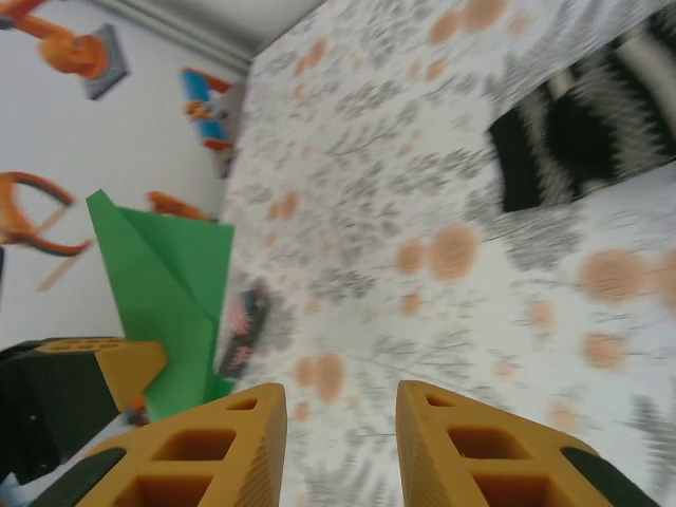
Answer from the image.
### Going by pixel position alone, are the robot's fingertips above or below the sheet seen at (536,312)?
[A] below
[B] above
A

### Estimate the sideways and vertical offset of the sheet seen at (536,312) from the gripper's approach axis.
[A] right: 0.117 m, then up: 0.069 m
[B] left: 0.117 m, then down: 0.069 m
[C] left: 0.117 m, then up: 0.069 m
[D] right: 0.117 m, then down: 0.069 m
D

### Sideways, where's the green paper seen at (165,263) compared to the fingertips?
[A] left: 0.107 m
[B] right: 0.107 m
A

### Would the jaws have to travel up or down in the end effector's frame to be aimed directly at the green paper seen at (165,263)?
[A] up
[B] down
B

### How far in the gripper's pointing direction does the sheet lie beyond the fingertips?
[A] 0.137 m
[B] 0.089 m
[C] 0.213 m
A

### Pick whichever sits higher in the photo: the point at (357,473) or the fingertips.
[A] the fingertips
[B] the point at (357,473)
A

